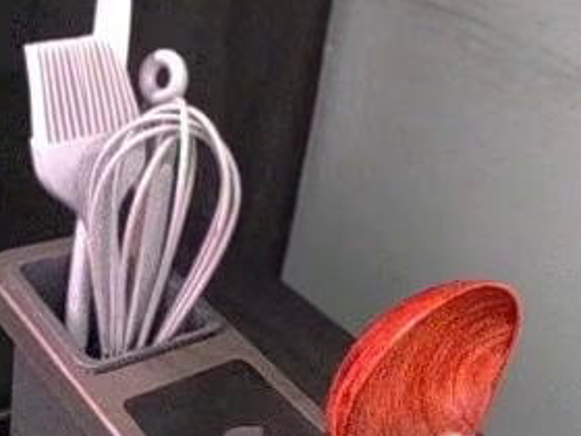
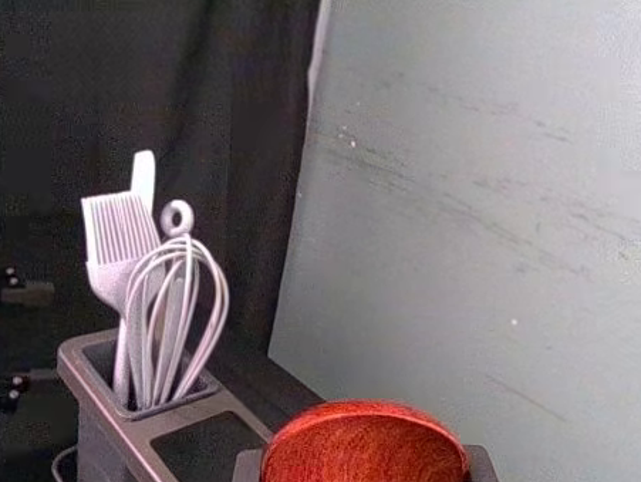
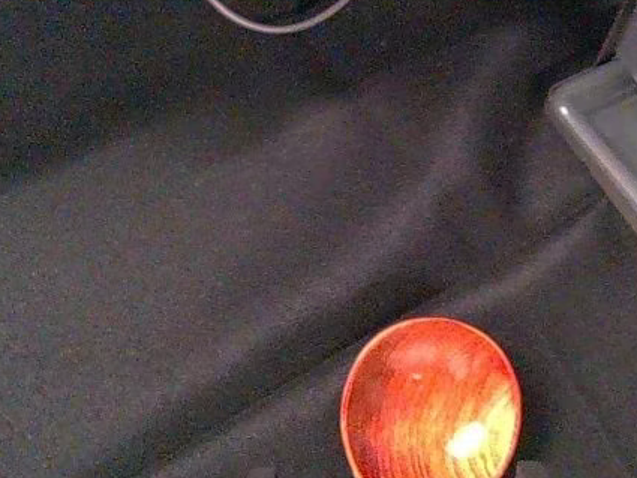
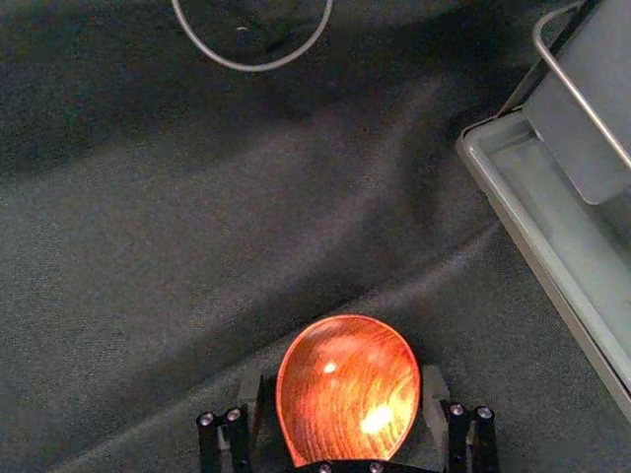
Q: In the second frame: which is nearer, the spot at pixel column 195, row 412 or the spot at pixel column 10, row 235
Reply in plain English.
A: Should be the spot at pixel column 195, row 412.
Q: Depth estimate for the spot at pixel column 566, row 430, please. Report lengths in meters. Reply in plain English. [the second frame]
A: 0.691 meters.
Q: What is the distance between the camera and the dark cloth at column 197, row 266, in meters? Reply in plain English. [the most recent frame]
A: Close to 0.209 meters.
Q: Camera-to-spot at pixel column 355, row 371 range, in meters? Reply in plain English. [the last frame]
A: It's about 0.180 meters away.
